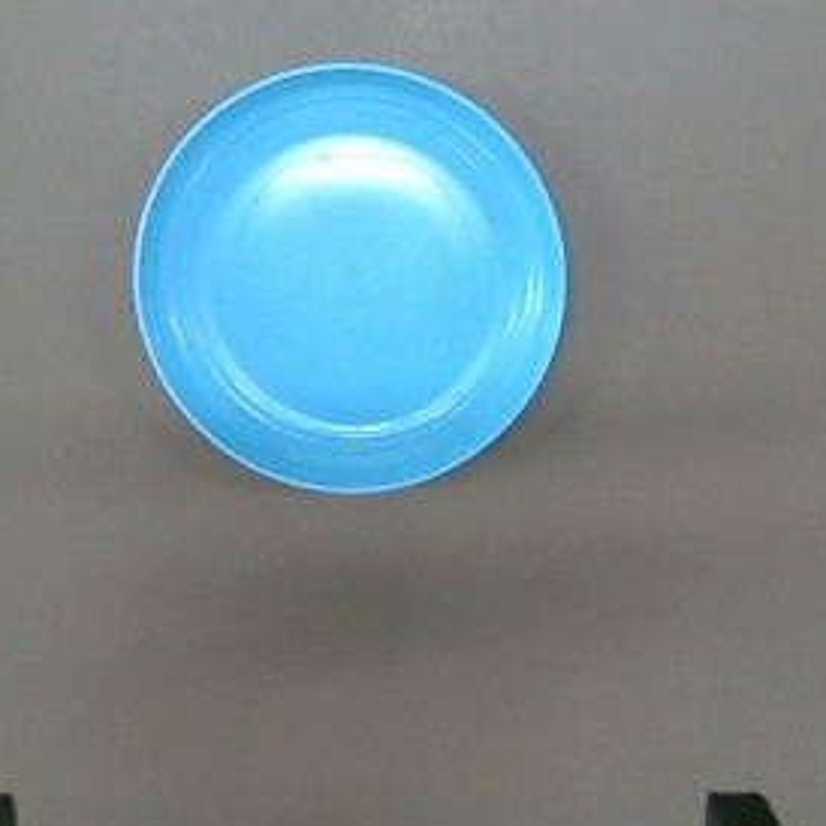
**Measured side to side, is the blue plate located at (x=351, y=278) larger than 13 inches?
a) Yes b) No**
b) No

